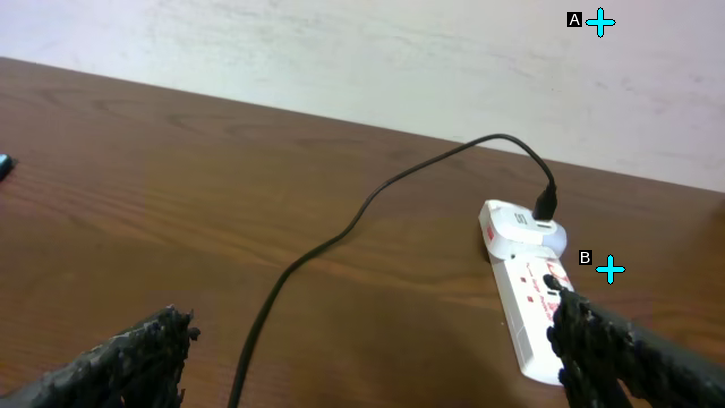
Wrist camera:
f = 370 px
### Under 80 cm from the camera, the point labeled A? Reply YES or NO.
YES.

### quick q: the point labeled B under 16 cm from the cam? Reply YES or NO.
NO.

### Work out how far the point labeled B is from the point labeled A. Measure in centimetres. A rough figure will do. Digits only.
34

